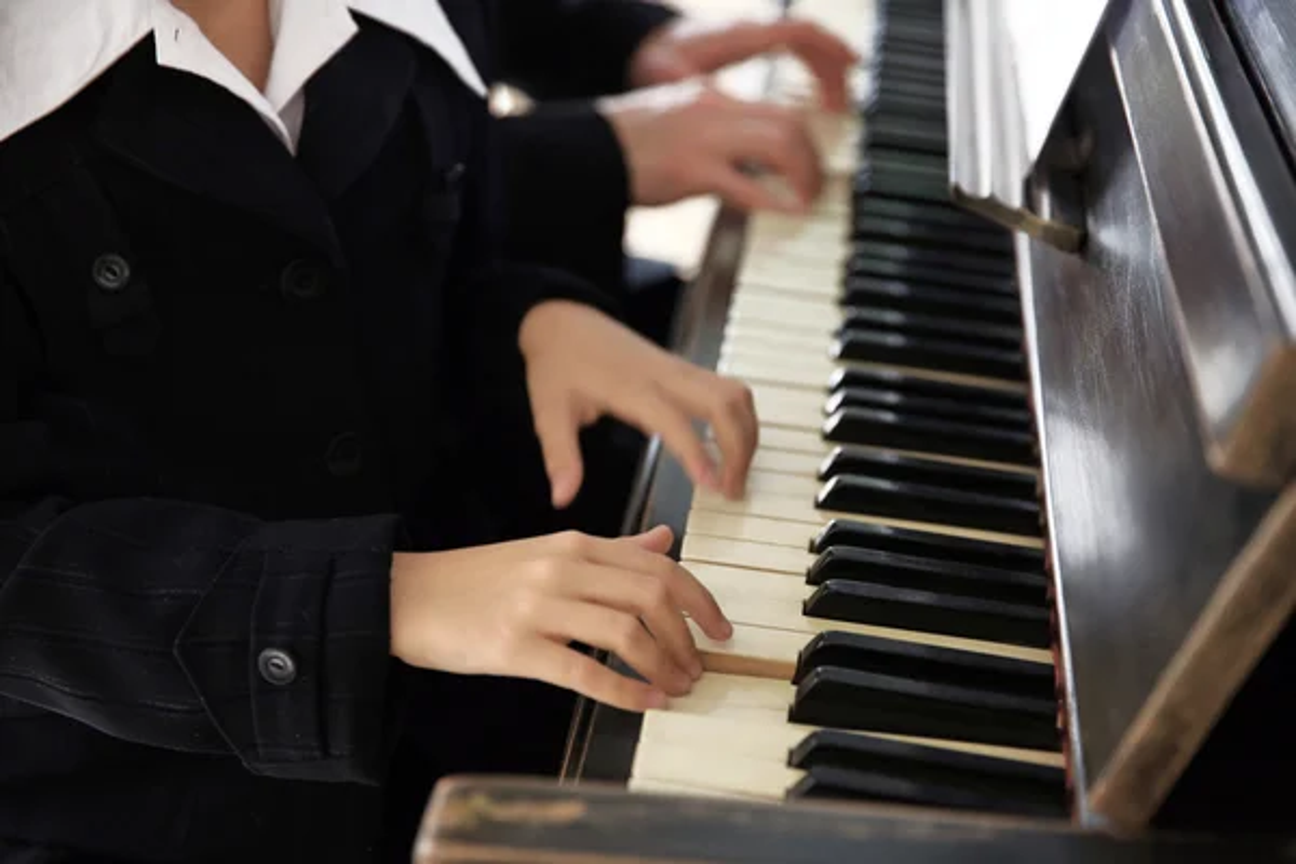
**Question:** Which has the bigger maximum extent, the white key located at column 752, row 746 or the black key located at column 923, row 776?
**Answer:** The white key.

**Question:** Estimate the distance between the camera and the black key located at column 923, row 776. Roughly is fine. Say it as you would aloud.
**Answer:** Seventy-eight centimetres.

